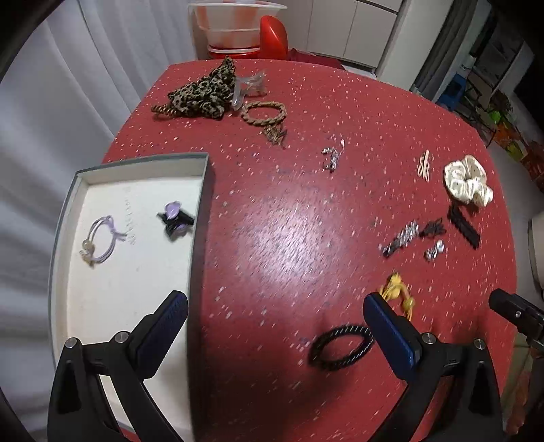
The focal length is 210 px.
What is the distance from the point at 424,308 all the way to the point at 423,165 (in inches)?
7.54

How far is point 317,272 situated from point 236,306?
78mm

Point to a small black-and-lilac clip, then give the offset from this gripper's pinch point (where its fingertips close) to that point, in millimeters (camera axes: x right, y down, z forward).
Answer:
(175,219), offset (-86, -45, 39)

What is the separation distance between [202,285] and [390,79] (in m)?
1.762

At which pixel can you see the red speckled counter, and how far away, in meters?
[305, 211], 0.204 meters

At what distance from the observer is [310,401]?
0.147 m

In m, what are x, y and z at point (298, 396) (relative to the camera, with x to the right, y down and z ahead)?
(0.023, 0.152, 0.149)

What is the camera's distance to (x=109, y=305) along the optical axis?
161mm

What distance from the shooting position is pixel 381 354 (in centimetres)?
16.1

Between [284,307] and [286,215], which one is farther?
[286,215]

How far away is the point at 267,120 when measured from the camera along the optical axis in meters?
0.230

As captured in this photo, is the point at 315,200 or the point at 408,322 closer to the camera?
the point at 408,322

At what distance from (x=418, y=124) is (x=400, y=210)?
199mm

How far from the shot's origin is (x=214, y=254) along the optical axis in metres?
0.188

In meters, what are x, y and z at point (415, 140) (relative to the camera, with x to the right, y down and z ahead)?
(0.220, -0.140, 0.249)

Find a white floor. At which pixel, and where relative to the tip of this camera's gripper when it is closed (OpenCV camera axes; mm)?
(136, 289), offset (-136, 22, 39)

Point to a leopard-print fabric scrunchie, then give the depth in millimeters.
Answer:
[204, 92], 216 millimeters

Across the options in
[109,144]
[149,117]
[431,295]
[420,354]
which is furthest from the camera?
[109,144]

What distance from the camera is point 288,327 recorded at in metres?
0.170

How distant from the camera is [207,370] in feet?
0.506

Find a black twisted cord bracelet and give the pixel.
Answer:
(341, 347)

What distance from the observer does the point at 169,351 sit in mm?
154
